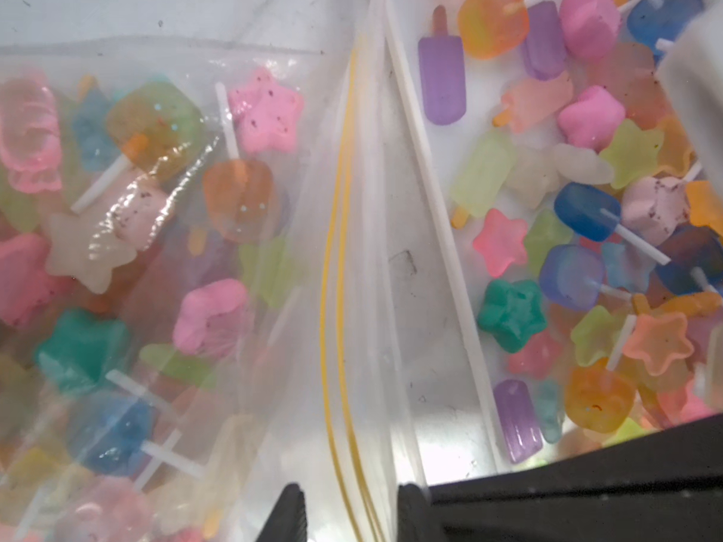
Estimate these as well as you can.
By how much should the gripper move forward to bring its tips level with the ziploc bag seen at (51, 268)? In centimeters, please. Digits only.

3

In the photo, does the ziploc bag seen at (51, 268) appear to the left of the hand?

yes

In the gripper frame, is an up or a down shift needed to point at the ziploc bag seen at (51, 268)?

up

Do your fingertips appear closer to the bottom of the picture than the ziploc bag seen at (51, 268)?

yes

